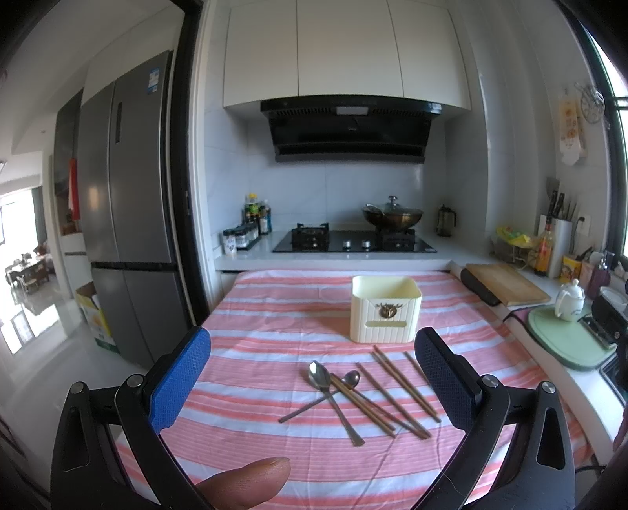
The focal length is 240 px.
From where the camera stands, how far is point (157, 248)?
0.96 meters

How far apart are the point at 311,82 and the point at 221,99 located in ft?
1.46

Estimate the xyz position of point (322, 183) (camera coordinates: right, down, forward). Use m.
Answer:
(0.066, -0.466, 1.430)

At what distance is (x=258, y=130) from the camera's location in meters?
1.35

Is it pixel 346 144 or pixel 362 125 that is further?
pixel 346 144

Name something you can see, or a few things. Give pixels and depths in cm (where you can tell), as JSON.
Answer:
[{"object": "green mat", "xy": [565, 341]}, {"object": "steel refrigerator", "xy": [125, 212], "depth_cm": 92.1}, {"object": "lidded wok", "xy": [392, 214], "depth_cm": 106.2}]

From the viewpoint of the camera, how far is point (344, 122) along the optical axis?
1.14 metres

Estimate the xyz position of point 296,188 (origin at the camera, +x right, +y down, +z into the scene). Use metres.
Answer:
(-0.098, -0.439, 1.449)

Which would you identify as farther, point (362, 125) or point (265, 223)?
point (265, 223)

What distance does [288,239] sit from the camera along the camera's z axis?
1.30m

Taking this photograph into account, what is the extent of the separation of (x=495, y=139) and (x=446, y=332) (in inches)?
37.60

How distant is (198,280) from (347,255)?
656 millimetres

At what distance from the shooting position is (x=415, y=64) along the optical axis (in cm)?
82.4

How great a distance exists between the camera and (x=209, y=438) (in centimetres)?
29.2

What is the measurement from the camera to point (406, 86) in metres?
0.88

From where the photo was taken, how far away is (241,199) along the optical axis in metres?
1.33

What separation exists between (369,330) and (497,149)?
105.5cm

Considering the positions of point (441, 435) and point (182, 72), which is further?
point (182, 72)
